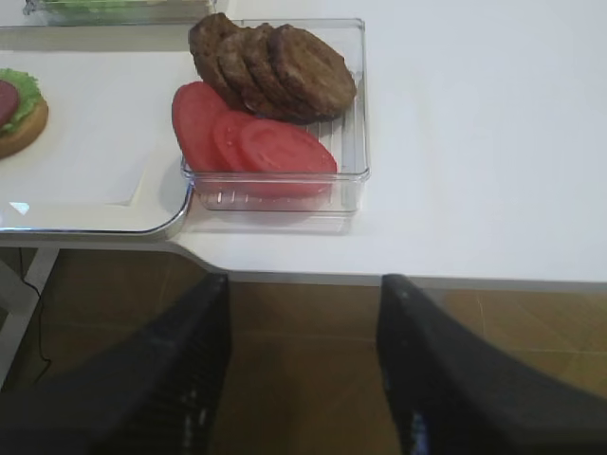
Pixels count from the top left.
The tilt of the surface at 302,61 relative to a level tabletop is 42°.
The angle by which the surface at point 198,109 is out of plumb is 32°.
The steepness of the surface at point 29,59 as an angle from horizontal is 0°.
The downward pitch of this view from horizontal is 56°.
